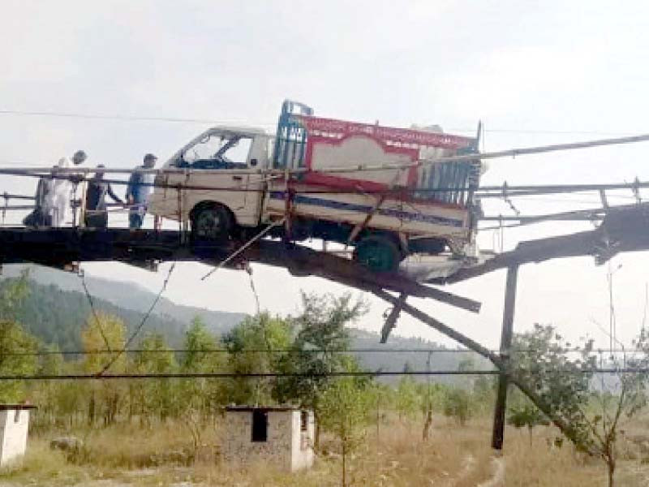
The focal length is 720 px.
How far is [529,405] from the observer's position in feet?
88.3

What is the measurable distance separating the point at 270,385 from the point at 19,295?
1408 centimetres

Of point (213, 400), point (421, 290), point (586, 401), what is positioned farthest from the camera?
point (213, 400)

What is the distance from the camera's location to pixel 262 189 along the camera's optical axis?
341 inches

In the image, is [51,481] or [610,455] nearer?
[610,455]

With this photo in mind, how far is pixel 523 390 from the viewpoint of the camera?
278 inches

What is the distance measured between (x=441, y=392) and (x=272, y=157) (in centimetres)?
5790

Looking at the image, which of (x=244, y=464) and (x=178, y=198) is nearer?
(x=178, y=198)

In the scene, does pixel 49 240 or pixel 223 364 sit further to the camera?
pixel 223 364

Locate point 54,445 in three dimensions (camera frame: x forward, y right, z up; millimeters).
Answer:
(34625, -13001, -9717)

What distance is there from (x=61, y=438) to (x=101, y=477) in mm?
10270

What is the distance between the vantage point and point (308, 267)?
7.90 m

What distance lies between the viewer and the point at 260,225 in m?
9.08

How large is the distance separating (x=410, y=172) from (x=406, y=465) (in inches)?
827

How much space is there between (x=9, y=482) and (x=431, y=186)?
22597mm

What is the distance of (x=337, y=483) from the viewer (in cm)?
2356

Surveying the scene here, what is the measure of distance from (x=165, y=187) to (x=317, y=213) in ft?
5.82

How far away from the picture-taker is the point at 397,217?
825 centimetres

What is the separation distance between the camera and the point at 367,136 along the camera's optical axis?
851 cm

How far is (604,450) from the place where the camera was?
13812 mm

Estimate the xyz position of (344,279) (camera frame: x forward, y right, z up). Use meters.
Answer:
(7.93, 0.22, -0.40)

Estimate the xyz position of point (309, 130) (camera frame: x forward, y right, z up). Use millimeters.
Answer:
(8633, -180, 1360)

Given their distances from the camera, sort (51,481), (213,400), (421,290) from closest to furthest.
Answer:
(421,290) < (51,481) < (213,400)
